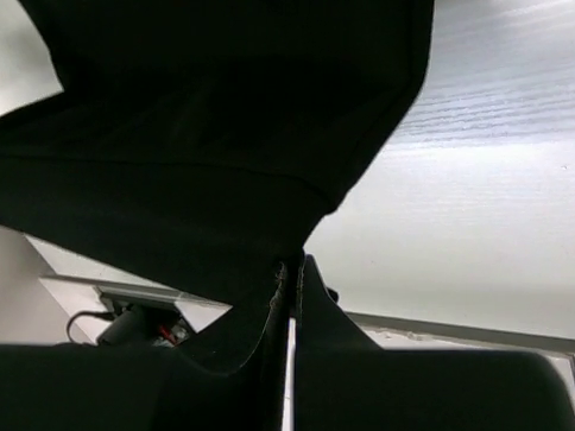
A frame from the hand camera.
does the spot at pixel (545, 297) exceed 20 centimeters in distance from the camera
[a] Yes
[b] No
a
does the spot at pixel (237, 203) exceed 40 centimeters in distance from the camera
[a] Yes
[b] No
b
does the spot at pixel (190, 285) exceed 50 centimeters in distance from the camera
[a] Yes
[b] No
b
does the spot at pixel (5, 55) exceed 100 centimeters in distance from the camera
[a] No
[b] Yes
a
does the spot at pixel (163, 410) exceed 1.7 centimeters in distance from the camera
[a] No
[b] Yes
b
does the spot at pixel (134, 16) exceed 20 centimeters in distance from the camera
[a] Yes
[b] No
a
